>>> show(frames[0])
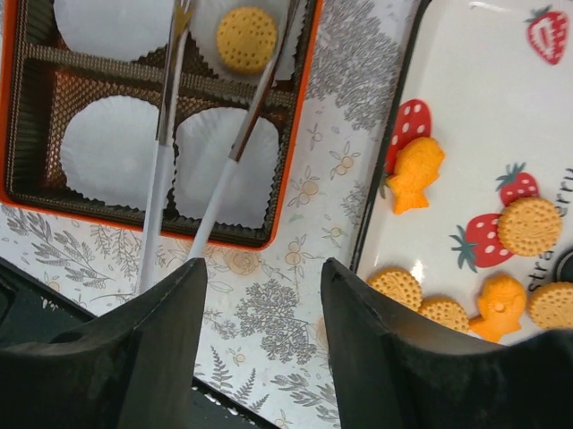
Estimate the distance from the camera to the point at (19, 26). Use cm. 24.5
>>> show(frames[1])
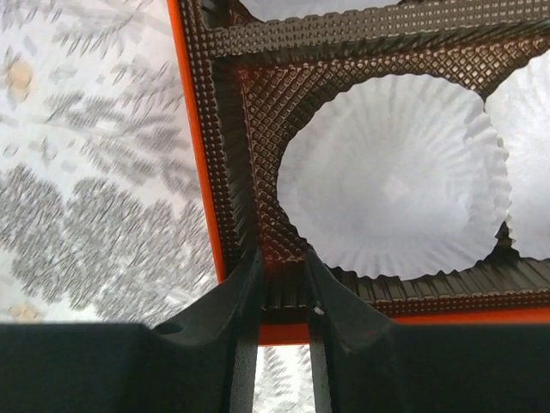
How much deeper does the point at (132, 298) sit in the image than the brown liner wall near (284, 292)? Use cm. 4.1
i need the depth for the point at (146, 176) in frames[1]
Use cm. 18.4
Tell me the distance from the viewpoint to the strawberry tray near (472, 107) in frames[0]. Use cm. 31.7
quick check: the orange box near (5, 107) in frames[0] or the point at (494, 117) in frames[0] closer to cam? orange box near (5, 107) in frames[0]
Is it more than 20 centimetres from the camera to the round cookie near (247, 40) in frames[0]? Yes
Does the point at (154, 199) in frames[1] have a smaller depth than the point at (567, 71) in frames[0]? Yes
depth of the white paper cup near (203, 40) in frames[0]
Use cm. 28.5
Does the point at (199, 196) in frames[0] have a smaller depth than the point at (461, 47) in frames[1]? No
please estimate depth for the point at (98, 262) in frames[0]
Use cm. 32.2
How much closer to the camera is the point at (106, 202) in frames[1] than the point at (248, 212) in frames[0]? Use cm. 12.5
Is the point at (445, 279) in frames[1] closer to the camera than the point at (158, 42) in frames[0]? Yes
